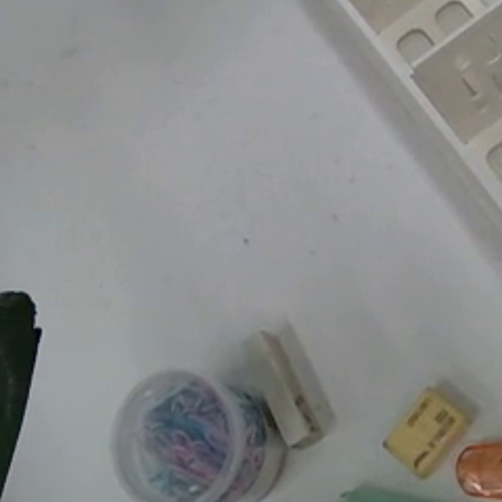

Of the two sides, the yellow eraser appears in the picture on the right.
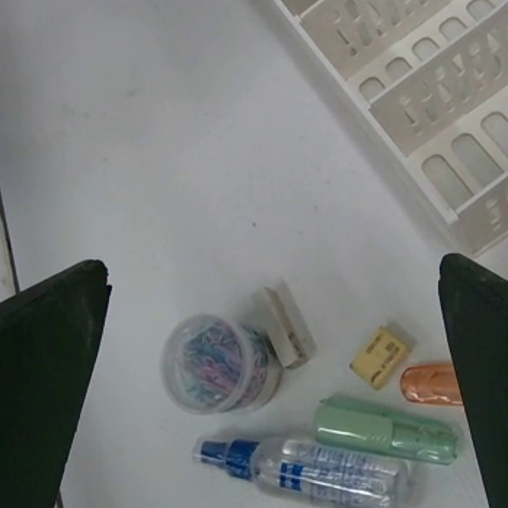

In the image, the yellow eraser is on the right.
